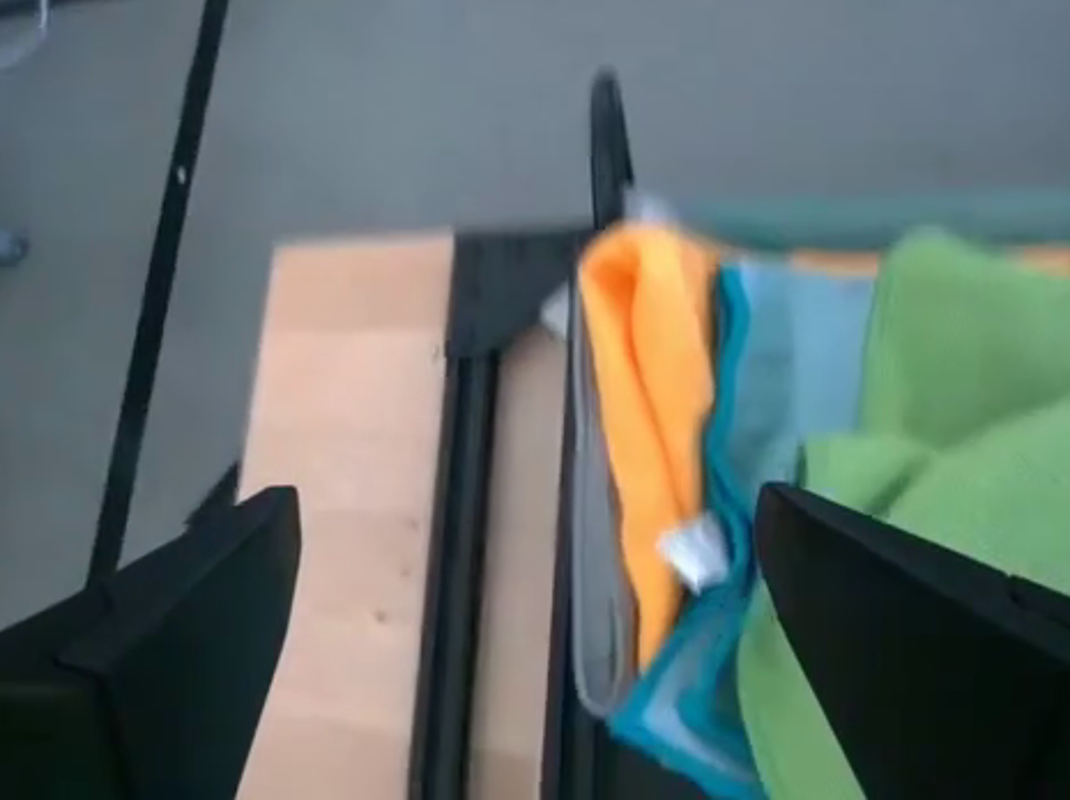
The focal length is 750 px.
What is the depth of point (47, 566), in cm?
147.6
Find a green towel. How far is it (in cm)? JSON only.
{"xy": [1018, 447], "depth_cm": 19.9}
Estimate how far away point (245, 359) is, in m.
1.435
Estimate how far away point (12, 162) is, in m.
1.804
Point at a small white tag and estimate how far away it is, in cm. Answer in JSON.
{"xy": [691, 545], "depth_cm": 22.6}
